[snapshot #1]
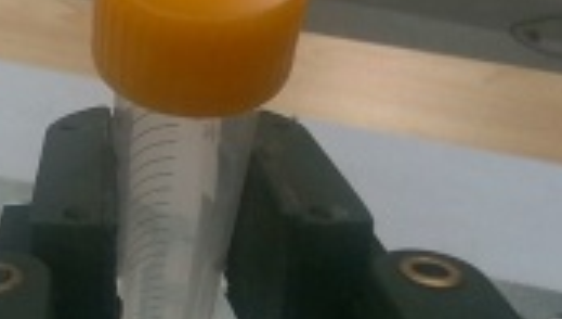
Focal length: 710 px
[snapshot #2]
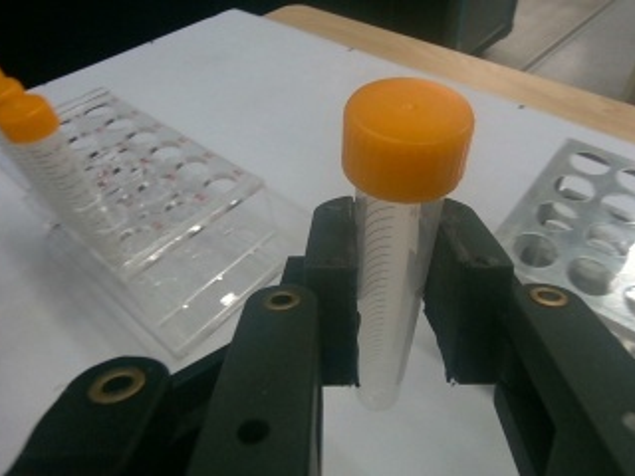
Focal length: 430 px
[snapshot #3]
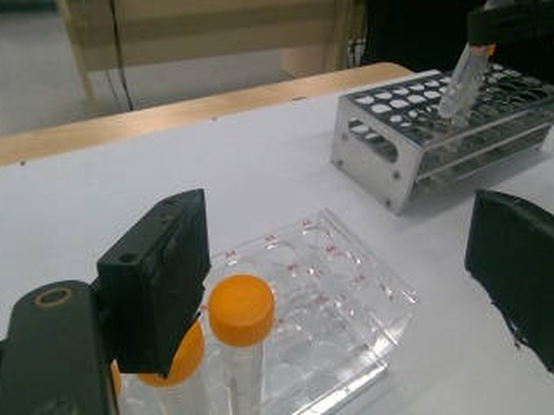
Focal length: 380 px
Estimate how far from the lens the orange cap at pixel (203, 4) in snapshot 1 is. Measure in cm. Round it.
The depth is 6 cm.
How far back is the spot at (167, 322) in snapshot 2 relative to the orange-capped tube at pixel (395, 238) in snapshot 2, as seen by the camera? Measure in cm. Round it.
Close to 15 cm.
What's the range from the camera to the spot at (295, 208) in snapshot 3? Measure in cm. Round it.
Maybe 34 cm.
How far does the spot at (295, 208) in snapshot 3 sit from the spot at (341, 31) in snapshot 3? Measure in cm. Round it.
I get 160 cm.
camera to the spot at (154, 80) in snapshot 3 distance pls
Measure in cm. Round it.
About 218 cm from the camera.
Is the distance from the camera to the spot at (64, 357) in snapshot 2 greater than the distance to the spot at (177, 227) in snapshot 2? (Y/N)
Y
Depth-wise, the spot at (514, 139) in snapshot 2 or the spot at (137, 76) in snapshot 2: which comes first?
Pretty sure it's the spot at (514, 139) in snapshot 2.
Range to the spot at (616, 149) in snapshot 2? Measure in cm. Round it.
It's about 32 cm away.
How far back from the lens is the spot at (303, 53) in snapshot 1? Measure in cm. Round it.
I'd estimate 42 cm.
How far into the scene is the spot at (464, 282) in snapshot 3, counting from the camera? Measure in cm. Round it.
About 28 cm.
